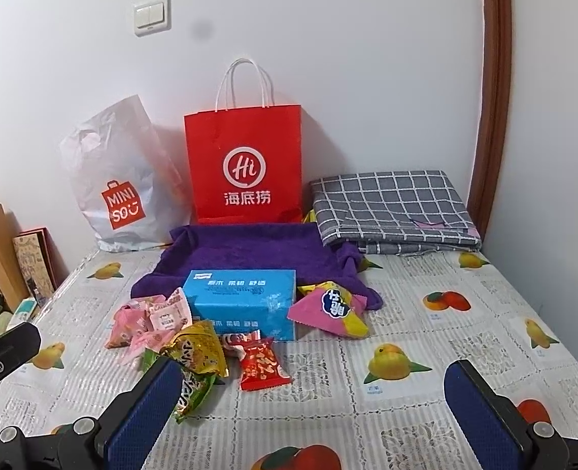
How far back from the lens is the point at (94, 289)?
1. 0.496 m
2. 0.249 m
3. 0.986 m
1
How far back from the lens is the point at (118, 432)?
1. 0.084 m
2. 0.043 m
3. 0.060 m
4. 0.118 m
3
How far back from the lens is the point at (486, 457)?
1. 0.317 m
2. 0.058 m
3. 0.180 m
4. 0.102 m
2
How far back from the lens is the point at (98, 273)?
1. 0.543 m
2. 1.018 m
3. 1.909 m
1
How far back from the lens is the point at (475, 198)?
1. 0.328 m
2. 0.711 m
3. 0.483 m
2
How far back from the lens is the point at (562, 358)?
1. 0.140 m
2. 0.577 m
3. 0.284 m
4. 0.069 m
3
